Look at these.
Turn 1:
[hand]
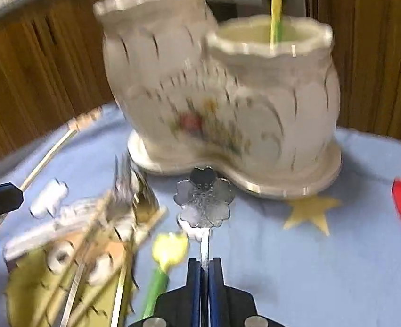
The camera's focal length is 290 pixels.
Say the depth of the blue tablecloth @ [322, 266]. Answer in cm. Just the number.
16.5
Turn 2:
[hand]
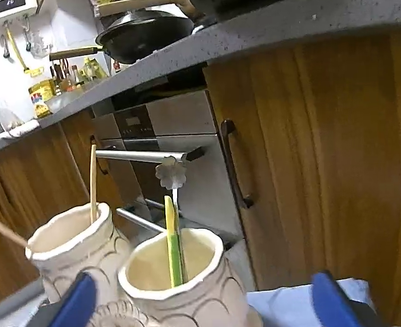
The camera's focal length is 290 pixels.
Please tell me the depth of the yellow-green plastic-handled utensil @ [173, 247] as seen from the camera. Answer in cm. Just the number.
22.0
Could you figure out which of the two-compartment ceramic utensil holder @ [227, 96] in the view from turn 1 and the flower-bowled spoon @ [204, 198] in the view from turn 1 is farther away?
two-compartment ceramic utensil holder
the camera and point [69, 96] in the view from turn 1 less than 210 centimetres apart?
Yes
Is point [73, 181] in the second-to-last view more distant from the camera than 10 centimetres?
Yes
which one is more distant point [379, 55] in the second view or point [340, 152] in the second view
point [340, 152] in the second view
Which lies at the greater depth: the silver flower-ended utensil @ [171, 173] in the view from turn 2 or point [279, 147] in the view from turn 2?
point [279, 147] in the view from turn 2
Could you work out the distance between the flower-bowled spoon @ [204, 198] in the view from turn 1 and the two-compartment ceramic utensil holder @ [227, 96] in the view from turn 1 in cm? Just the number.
6.9
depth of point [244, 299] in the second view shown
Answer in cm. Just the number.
19.8
